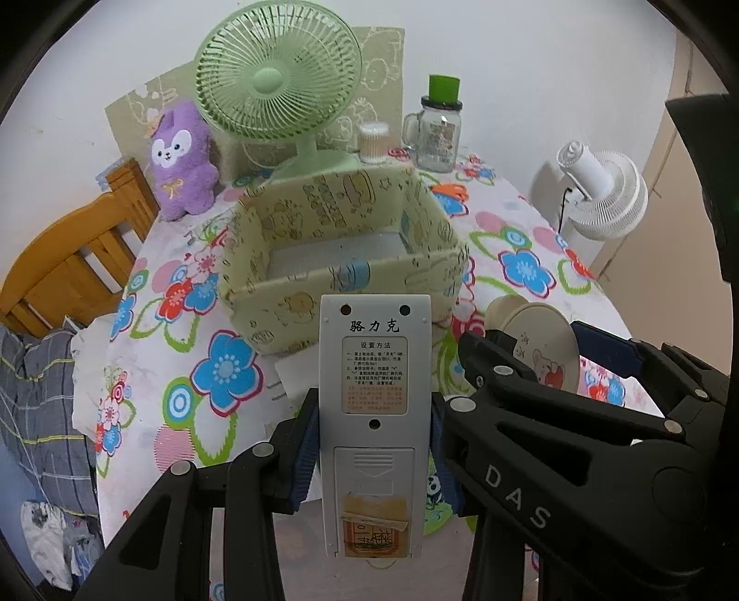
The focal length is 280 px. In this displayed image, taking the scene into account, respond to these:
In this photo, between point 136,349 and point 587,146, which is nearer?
point 136,349

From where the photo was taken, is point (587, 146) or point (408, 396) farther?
point (587, 146)

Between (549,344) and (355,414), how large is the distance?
0.349ft

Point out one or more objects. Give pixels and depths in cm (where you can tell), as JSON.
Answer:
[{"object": "green lid", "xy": [444, 89], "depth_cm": 33.3}, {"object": "wooden chair", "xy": [69, 259]}, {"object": "white remote control", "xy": [375, 407], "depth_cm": 10.3}, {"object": "cotton-swab pot", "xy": [372, 141], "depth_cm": 44.6}, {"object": "open yellow-green fabric storage box", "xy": [342, 259]}, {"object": "green desk fan", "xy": [277, 79]}]

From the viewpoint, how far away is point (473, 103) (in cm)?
47.3

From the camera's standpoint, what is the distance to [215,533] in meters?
0.170

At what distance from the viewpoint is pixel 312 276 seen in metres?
0.189

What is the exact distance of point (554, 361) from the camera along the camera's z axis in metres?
0.130

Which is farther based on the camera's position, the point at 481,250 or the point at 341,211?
the point at 481,250

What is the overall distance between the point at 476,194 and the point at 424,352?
0.425 metres

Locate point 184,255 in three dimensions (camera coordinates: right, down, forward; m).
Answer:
(-0.293, -0.105, 0.362)

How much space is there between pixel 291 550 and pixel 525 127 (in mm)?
917

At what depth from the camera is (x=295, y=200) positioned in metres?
0.286

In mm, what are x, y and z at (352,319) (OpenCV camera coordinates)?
(-8, -1, 108)

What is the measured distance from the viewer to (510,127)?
20.93 inches

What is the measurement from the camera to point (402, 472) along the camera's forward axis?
9.8cm

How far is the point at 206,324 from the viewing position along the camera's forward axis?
0.289m

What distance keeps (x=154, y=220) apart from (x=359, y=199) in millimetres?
487
